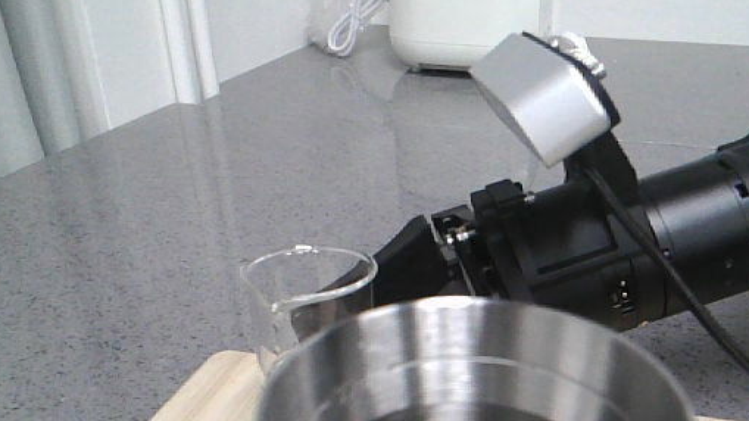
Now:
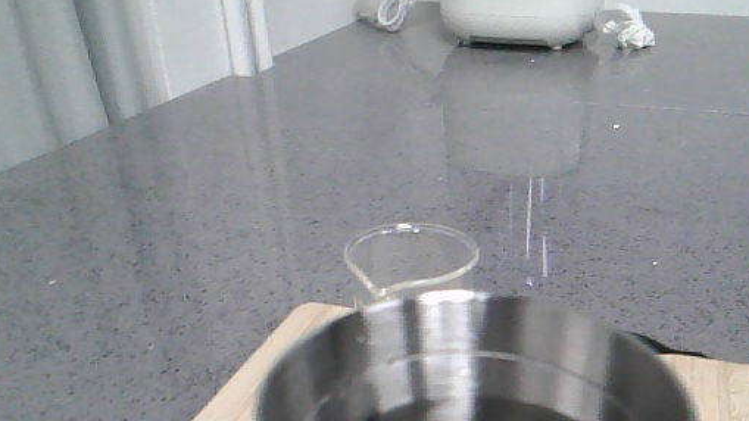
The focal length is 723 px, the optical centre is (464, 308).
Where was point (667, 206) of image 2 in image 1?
hidden
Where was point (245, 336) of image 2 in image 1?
[161, 385]
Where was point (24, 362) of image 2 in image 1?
out of view
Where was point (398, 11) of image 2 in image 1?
[348, 36]
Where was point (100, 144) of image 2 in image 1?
[31, 180]
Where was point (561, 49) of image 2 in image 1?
hidden
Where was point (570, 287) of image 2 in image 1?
hidden
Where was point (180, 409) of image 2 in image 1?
out of view
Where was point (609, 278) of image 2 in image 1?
hidden
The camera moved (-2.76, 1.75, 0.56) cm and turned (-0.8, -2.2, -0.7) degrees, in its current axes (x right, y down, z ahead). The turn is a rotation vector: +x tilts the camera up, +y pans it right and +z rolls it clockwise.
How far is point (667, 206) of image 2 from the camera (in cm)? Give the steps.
In image 1: hidden, so can't triangulate
Estimated depth ≈ 51.0 cm
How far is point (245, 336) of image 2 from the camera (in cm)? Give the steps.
In image 1: (161, 385)
Lens distortion: small
Without the rotation = (161, 385) rotated by (0.8, 2.2, 0.7) degrees = (193, 370)
Parallax in x = 193 − 245 = -52 px
Pixels from centre = 193 − 464 = -271 px
Depth = (focal length × move right − pixels from centre × move ahead) / parallax = (723 × (-2.76) − (-271) × 0.56) / (-52) = (-1995.48 − (-151.76)) / (-52) = -1843.72 / (-52) = 35.5 cm
